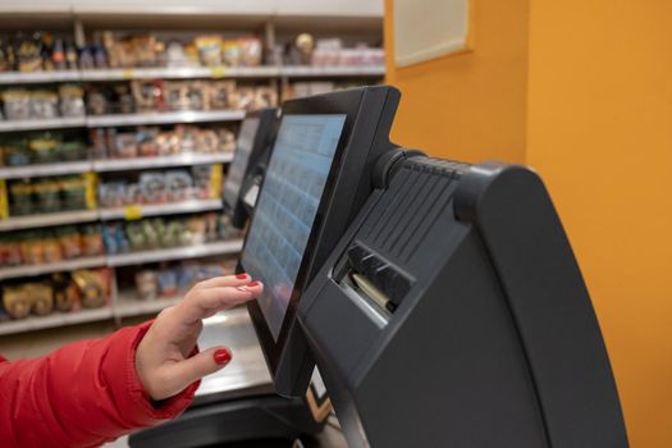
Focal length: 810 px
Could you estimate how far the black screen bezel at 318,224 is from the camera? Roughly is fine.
around 0.75 metres

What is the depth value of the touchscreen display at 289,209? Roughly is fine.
around 0.82 metres

